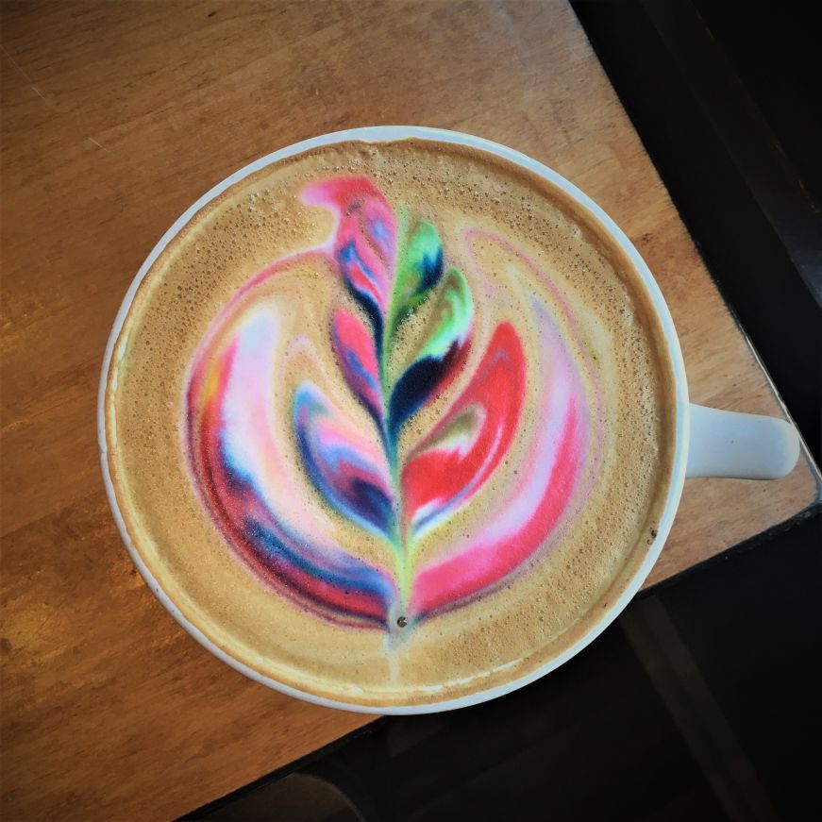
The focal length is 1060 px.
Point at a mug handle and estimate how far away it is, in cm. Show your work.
Pixel: (740, 445)
Edge pixels: (691, 440), (798, 451)
Span in pixels = √((798 - 691)² + (451 - 440)²) = 108 px
Physical span ≈ 2.0 cm
Distance = focal length · physical span / span in pixels = 1060 · 2.0 / 108 = 19.6 cm
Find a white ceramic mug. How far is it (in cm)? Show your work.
Pixel: (692, 451)
Edge pixels: (107, 347), (796, 461)
Span in pixels = √((796 - 107)² + (461 - 347)²) = 698 px
Physical span ≈ 13.0 cm
Distance = focal length · physical span / span in pixels = 1060 · 13.0 / 698 = 19.7 cm
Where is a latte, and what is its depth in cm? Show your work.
Pixel: (394, 423)
Edge pixels: (106, 399), (672, 442)
Span in pixels = √((672 - 106)² + (442 - 399)²) = 568 px
Physical span ≈ 10.4 cm
Distance = focal length · physical span / span in pixels = 1060 · 10.4 / 568 = 19.4 cm
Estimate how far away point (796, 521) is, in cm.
22.8
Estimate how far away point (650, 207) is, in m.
0.22
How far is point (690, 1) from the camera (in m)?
0.23
